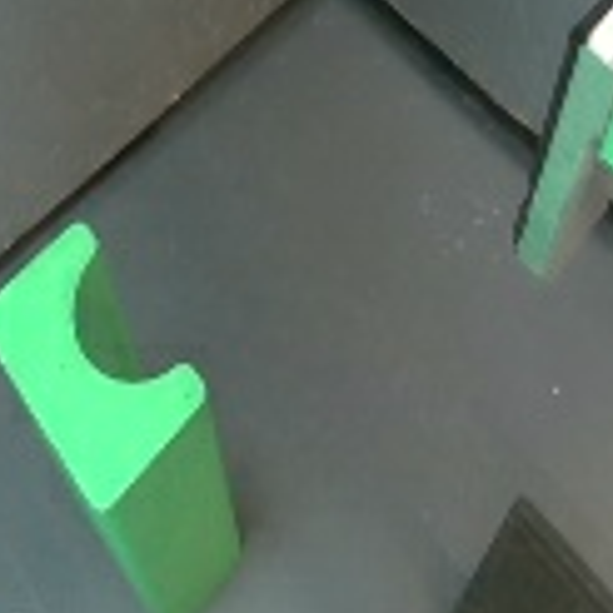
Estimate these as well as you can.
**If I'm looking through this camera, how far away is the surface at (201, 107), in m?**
The surface at (201, 107) sits 0.369 metres from the camera.

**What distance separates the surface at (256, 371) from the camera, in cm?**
The z-distance from the camera to the surface at (256, 371) is 31.6 centimetres.

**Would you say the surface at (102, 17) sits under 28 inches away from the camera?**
yes

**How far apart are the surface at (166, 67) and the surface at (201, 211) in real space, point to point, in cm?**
The distance separating the surface at (166, 67) and the surface at (201, 211) is roughly 5.6 centimetres.

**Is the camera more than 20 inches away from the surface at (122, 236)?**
no

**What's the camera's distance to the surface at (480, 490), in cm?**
The estimated depth of the surface at (480, 490) from the camera is 29.5 centimetres.

